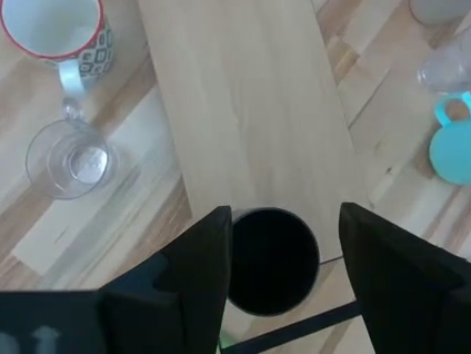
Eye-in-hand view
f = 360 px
Q: How far past the fingertips, in the pointing direction, is the cup?
(1) 8.0 cm (2) 13.9 cm
A: (2) 13.9 cm
